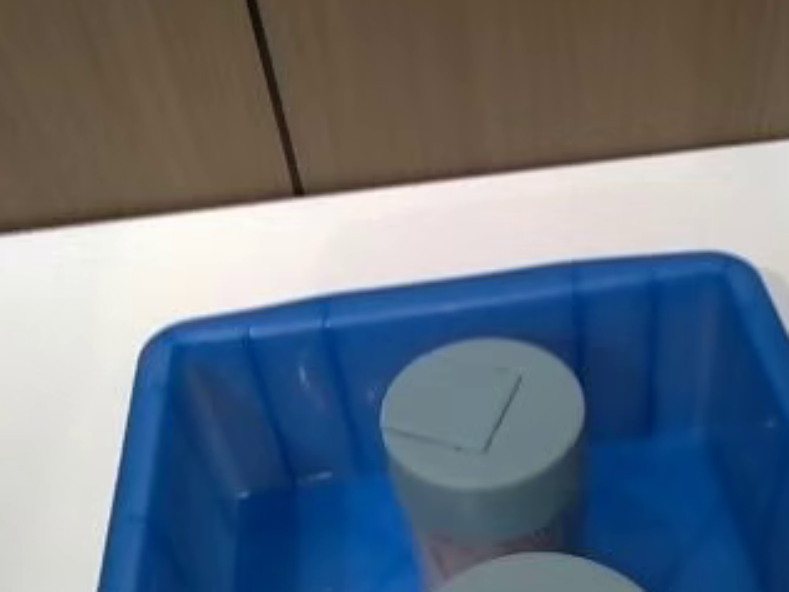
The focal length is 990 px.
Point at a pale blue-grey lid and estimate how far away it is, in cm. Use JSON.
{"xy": [483, 418], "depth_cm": 22.5}
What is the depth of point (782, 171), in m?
0.45
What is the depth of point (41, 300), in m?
0.40
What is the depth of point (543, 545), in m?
0.23
